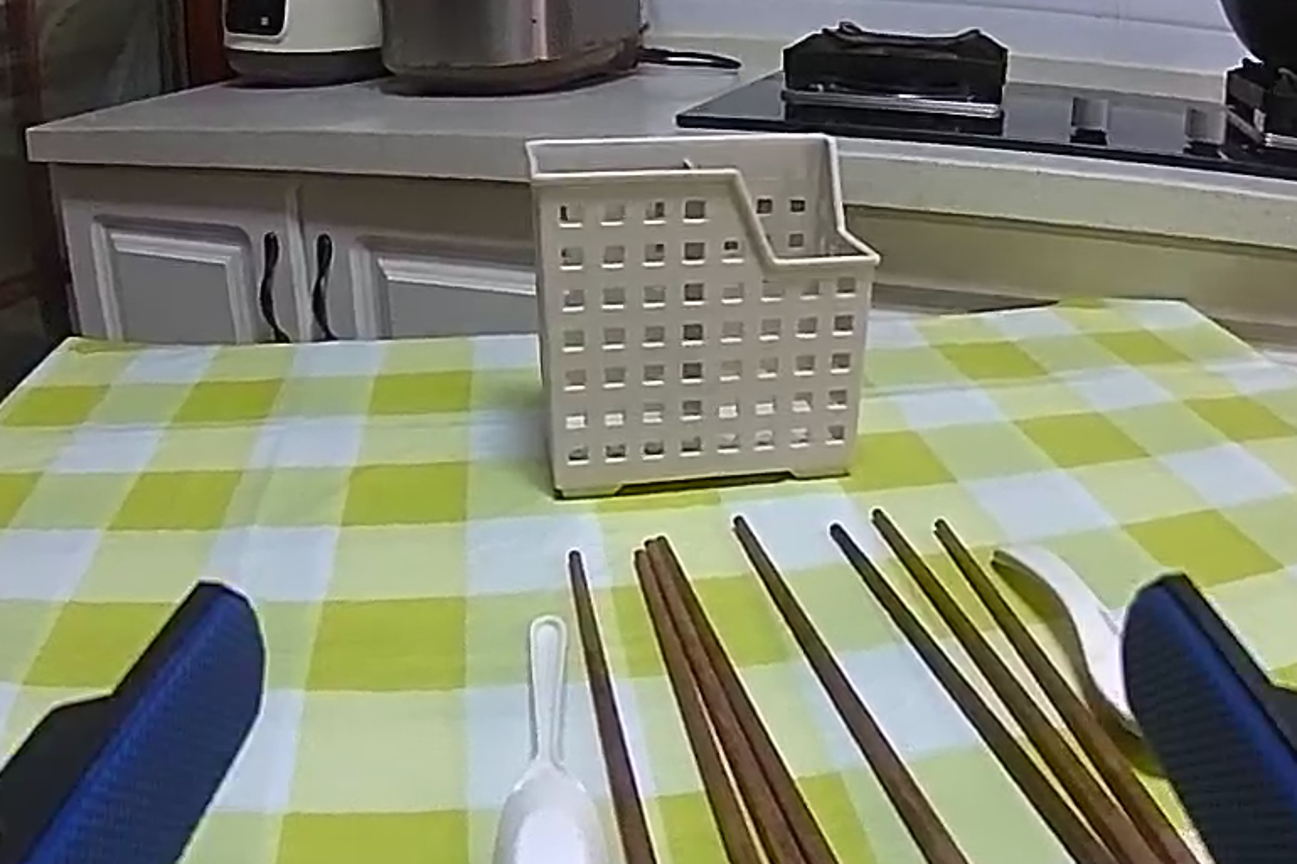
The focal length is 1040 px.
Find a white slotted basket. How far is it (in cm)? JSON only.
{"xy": [699, 339], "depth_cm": 44.8}
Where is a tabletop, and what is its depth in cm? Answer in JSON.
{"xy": [160, 541], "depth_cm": 40.7}
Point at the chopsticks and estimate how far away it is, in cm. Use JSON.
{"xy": [784, 810], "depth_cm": 27.9}
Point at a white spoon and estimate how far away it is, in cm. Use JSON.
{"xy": [551, 853], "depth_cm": 24.3}
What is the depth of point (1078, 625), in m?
0.345
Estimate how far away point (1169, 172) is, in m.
0.732
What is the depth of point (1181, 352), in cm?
64.0
